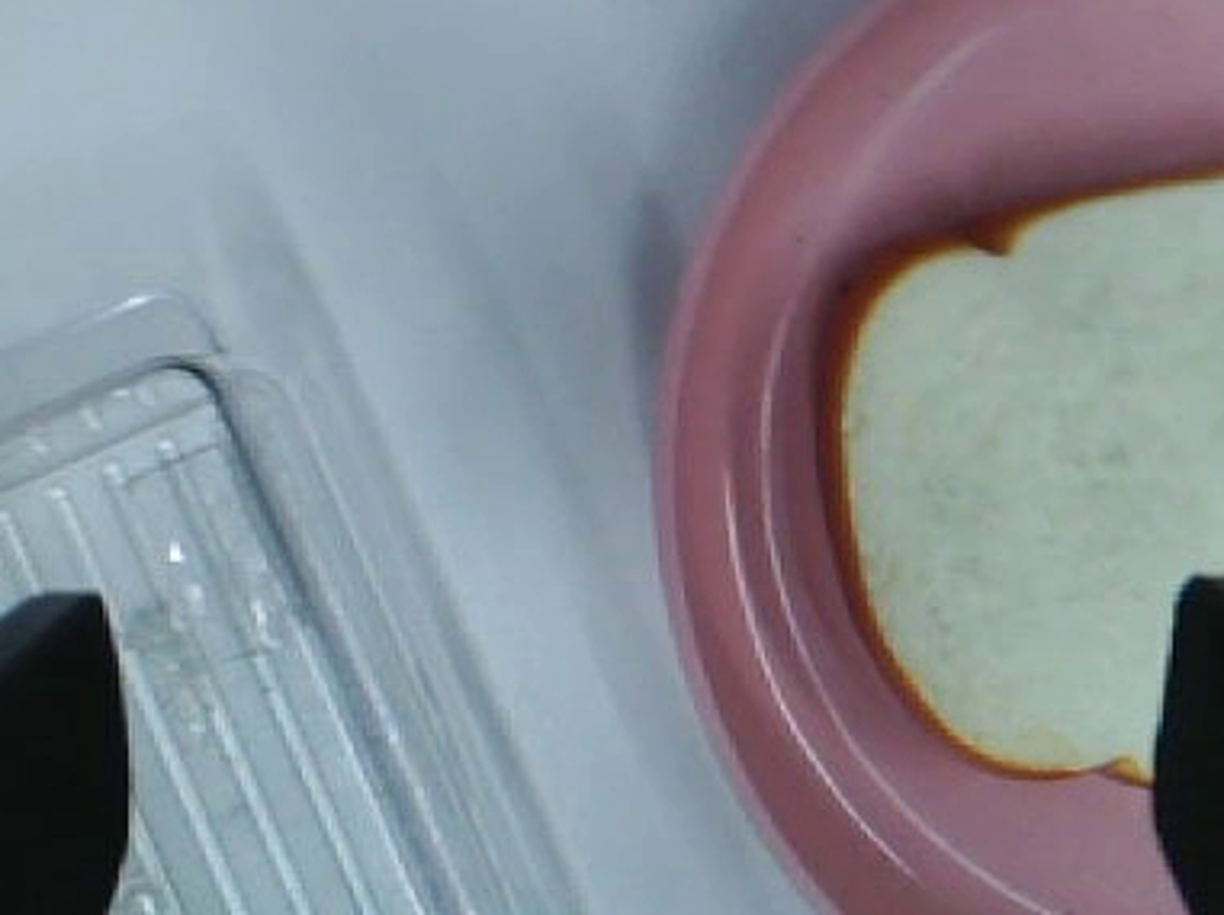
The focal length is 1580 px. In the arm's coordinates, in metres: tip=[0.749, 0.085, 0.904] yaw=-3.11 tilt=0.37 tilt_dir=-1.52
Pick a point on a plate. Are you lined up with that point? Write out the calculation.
Plate: at (1203, 14)
Going straight down, the gripper lands at: (623, 451)
Offset right in the picture ~ 0.102 m
Offset up in the picture ~ 0.081 m
Picture right, in the arm's axes = (cos(yaw), sin(yaw)) = (cos(-3.11), sin(-3.11)) = (-1.000, -0.032)
Picture up, in the arm's axes = (-sin(yaw), cos(yaw)) = (0.032, -1.000)
Move = offset right * picture right + offset up * picture up = 0.102 * (-1.000, -0.032) + 0.081 * (0.032, -1.000) = (-0.099, -0.084) m
Target = tip + move = (0.749, 0.085) + (-0.099, -0.084) = (0.650, 0.001) m
Length of the move = sqrt((-0.099)**2 + (-0.084)**2) = 0.130 m
Lined up (within 0.02 m)? 0.130 >= 0.02, so no
